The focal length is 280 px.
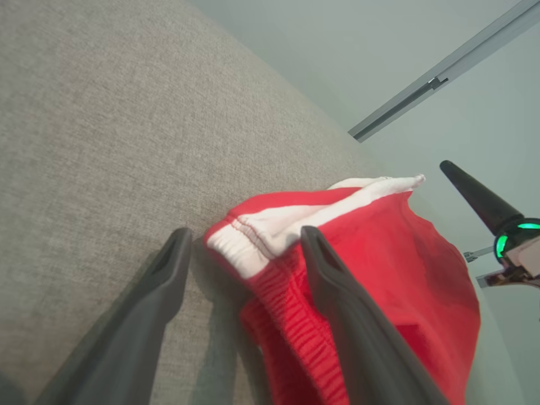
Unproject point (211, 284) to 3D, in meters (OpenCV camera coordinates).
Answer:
(-0.025, 0.036, 0.118)

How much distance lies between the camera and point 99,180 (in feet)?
0.341

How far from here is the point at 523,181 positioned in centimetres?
93.9

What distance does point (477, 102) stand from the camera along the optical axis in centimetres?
70.6

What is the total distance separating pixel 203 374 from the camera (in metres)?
0.100

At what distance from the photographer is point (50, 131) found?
0.099 meters

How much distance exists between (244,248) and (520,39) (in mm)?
796

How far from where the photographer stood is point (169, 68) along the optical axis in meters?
0.167

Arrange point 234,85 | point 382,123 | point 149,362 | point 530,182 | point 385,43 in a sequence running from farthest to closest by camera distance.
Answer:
1. point 530,182
2. point 382,123
3. point 385,43
4. point 234,85
5. point 149,362

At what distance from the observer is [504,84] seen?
668 mm

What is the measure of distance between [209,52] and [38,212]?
7.05 inches

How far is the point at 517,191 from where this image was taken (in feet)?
3.217

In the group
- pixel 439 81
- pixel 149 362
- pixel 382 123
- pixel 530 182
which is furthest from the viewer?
pixel 530 182

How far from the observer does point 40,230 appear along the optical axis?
83mm

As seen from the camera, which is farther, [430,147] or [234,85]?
[430,147]

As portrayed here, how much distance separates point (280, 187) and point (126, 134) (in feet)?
0.322

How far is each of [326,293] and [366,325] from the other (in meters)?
0.015

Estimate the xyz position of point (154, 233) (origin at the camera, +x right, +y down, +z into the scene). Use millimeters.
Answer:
(-47, 13, 110)

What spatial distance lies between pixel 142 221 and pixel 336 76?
25.17 inches

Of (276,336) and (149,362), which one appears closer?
(149,362)

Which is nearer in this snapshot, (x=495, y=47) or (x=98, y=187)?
(x=98, y=187)

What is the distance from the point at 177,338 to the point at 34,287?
5.0 cm

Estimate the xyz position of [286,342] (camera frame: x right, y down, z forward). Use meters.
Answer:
(0.006, 0.051, 0.099)
